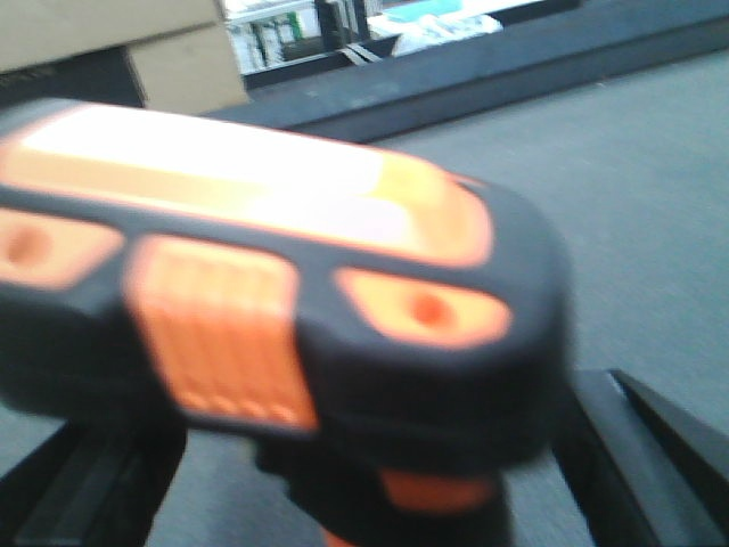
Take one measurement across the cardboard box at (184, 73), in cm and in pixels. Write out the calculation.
Physical size ≈ 11.0 cm
Edge pixels: (139, 84), (236, 62)
Apparent size = √((236 - 139)² + (84 - 62)²) = 99 px
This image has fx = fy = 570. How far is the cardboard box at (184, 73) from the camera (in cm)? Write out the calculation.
Distance = focal length × physical size / apparent size = 570 × 11.0 / 99 = 63.3 cm
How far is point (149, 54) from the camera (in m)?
0.633
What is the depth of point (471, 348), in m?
0.065
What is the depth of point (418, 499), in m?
0.080
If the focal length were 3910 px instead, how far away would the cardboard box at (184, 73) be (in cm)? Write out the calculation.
Distance = focal length × physical size / apparent size = 3910 × 11.0 / 99 = 434.4 cm
